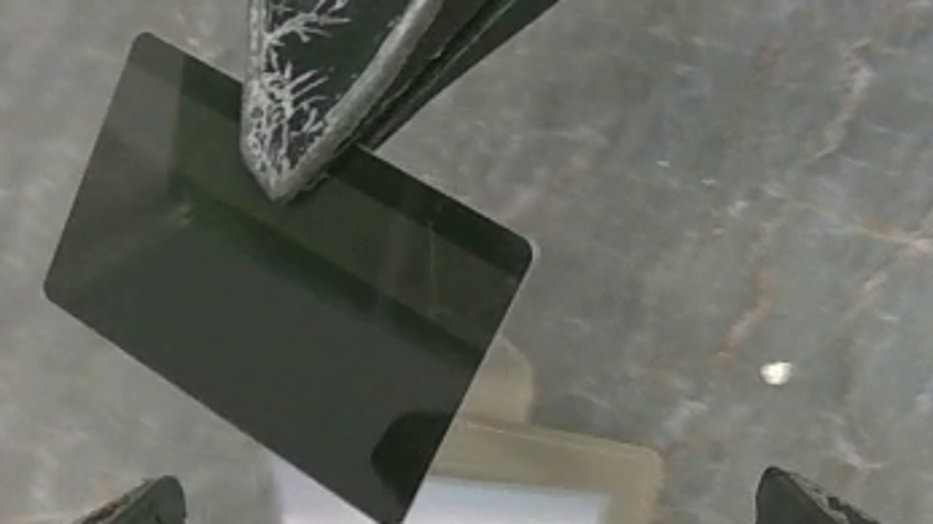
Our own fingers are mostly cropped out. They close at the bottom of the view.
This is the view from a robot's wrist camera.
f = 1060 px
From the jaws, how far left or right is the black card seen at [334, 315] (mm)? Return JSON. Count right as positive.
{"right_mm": -22}
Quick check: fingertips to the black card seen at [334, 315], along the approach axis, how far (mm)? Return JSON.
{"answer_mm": 37}
